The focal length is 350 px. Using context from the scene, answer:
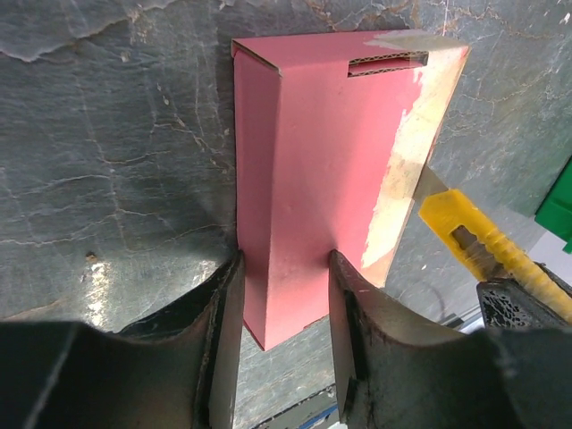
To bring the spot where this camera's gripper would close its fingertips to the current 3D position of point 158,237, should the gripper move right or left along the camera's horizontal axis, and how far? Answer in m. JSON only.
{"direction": "left", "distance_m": 0.044}

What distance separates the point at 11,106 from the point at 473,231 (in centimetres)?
15.1

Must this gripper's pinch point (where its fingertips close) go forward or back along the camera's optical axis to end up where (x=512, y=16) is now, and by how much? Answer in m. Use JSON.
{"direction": "forward", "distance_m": 0.024}

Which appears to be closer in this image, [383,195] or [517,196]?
[383,195]

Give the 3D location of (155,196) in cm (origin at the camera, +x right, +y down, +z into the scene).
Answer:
(-4.3, -0.6, 11.1)

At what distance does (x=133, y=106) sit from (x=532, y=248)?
75.0 centimetres

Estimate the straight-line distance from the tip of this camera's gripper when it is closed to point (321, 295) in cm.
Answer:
2.5

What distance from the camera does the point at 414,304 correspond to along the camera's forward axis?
0.372m

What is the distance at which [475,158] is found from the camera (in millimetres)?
247

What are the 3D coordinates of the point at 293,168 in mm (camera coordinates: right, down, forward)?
(1, -14, 104)

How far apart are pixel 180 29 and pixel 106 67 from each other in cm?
2.1

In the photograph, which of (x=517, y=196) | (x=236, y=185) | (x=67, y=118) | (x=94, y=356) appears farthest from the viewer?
(x=517, y=196)

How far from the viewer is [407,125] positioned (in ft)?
0.411

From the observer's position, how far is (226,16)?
0.093 m

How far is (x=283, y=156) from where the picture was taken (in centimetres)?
10.0

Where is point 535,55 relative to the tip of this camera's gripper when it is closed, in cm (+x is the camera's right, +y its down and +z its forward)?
(15.2, -11.7, 6.3)

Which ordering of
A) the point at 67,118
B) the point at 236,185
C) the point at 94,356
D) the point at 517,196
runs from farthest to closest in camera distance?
1. the point at 517,196
2. the point at 236,185
3. the point at 67,118
4. the point at 94,356

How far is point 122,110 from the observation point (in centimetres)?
9.1

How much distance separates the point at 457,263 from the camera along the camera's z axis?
379mm

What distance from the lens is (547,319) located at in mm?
120

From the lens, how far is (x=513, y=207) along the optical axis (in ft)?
1.276

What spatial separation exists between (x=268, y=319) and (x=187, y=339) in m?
0.087

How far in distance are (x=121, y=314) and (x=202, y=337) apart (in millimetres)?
77

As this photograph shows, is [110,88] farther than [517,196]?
No

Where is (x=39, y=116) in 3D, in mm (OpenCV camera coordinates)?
(-59, -23, 81)

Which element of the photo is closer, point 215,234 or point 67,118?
point 67,118

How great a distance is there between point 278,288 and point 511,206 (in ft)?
1.156
